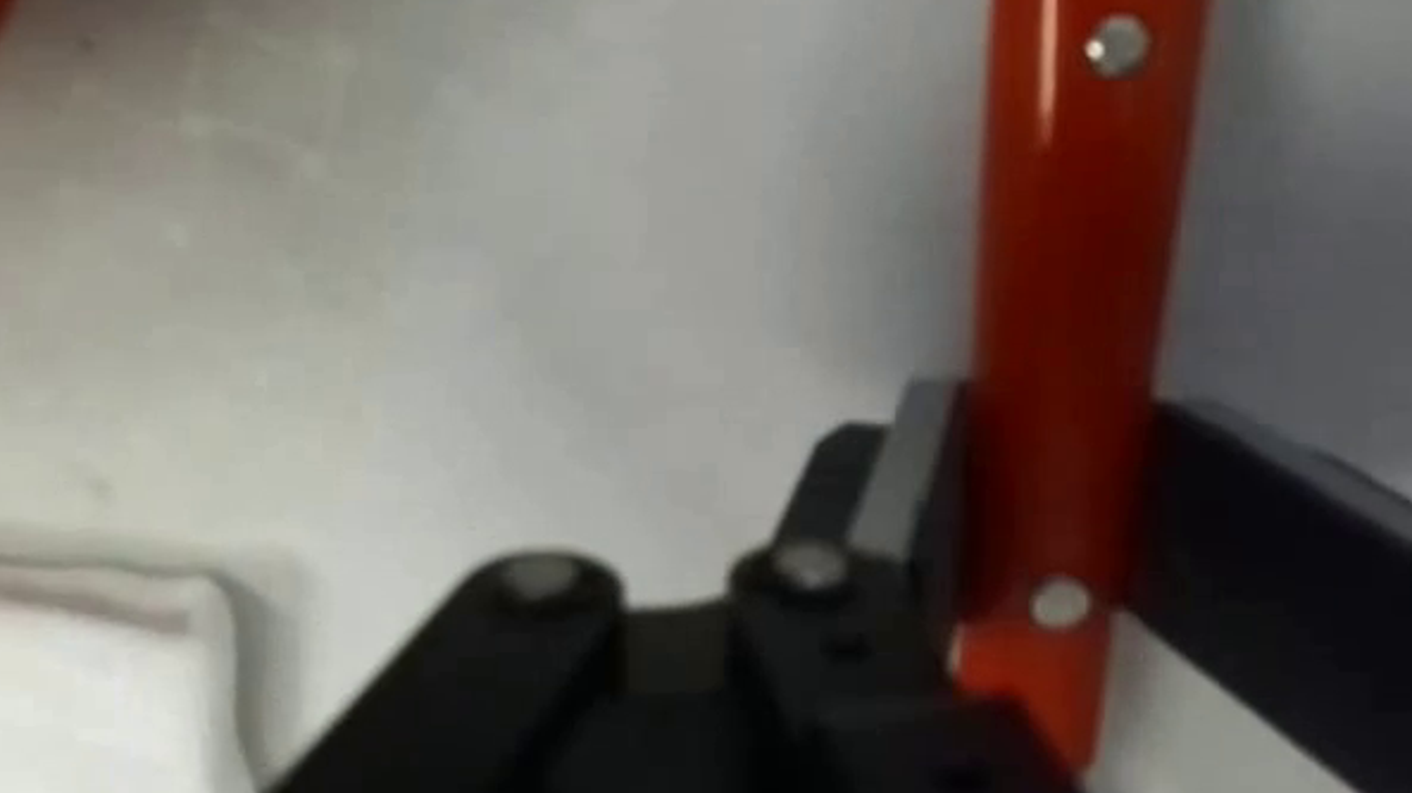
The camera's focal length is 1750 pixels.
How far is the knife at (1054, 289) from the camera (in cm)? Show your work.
Physical size ≈ 1.7 cm
Opposite edges: (976, 279), (1167, 304)
Apparent size = sqrt((1167 - 976)^2 + (304 - 279)^2) = 193 px
Distance = focal length * physical size / apparent size = 1750 * 1.7 / 193 = 15.4 cm
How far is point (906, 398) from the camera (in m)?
0.162
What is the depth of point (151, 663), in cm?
19.2
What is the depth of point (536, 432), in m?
0.184
